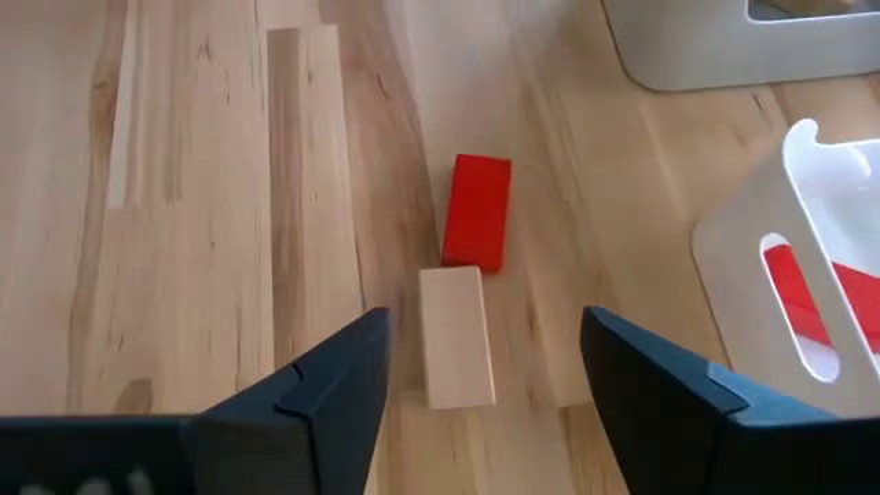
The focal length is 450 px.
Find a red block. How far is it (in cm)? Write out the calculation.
Pixel: (479, 208)
Opposite edges: (447, 210), (506, 216)
Size in pixels = sqrt((506 - 447)**2 + (216 - 210)**2) = 59 px
Real size ~ 3.1 cm
Distance = focal length * real size / size in pixels = 450 * 3.1 / 59 = 23.6 cm
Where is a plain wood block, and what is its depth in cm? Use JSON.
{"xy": [457, 354], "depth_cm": 19.4}
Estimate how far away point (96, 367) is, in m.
0.213
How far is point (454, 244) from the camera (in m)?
0.227
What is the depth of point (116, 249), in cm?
23.2
